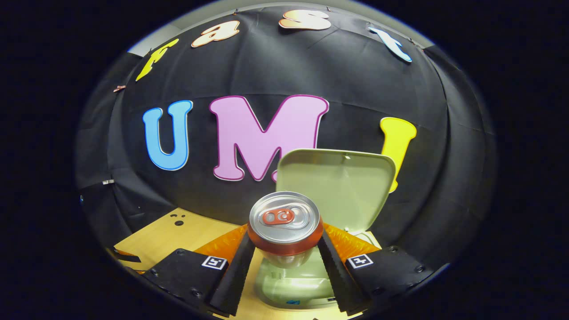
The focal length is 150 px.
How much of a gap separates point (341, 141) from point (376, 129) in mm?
123

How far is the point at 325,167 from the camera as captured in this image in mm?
190

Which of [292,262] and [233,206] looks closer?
[292,262]

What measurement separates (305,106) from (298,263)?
376 mm

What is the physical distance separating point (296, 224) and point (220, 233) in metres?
0.653

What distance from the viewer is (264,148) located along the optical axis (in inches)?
15.85

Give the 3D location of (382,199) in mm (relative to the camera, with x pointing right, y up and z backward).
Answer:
(169, -67, -197)

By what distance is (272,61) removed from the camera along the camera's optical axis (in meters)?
0.309

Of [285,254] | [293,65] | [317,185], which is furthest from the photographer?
[293,65]

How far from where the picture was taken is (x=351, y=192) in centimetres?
20.0

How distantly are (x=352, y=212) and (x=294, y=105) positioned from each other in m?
0.317

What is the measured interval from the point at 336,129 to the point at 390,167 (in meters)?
0.220

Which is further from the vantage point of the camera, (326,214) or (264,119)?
(264,119)

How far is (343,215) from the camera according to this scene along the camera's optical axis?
0.715 ft

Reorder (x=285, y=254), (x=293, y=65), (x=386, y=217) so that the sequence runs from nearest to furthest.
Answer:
(x=285, y=254) < (x=293, y=65) < (x=386, y=217)

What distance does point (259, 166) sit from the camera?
427 millimetres

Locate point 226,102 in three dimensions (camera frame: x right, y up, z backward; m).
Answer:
(-0.172, 0.210, -0.359)

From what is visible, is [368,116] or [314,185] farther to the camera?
[368,116]

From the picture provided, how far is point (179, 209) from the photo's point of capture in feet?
2.276

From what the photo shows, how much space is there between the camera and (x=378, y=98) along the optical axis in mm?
308

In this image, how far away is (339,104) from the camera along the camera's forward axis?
1.100ft

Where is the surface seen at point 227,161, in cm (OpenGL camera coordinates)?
(-18.1, 1.4, -43.3)

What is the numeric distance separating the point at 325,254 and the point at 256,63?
0.493m
